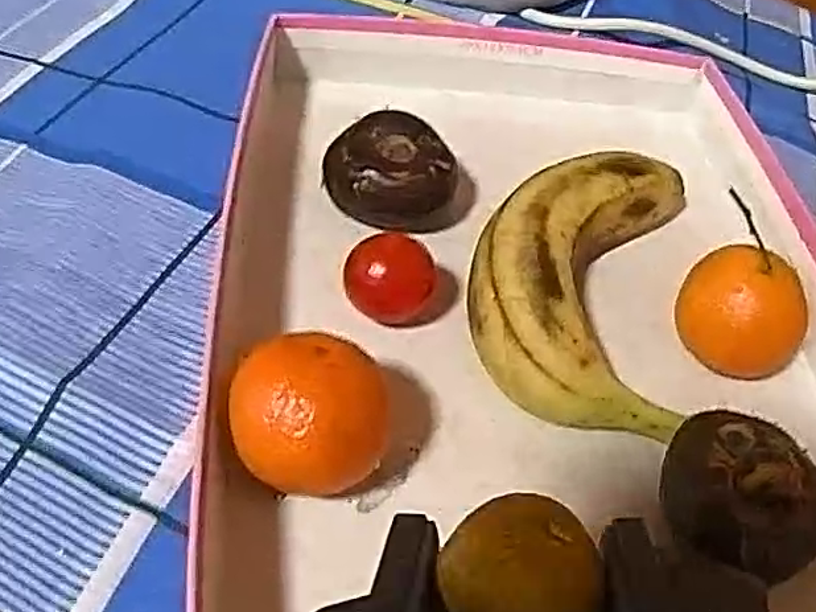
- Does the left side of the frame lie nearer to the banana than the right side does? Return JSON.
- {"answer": "no"}
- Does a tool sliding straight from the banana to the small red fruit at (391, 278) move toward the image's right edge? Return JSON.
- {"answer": "no"}
